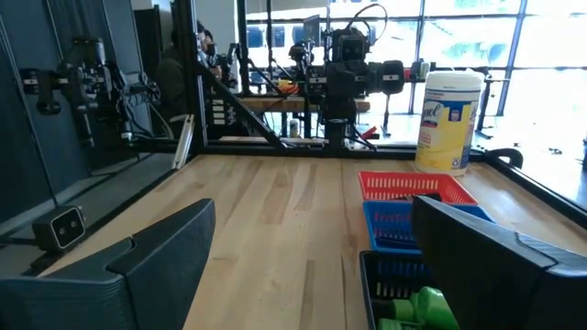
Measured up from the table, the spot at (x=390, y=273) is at 3 cm.
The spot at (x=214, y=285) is 0 cm above the table.
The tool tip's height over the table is 19 cm.
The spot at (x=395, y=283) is 2 cm above the table.
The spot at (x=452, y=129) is 10 cm above the table.
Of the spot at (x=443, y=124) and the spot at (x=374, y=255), the spot at (x=443, y=124) is higher.
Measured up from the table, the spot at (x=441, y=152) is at 5 cm.
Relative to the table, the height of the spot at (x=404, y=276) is 3 cm.
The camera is 25 cm above the table.
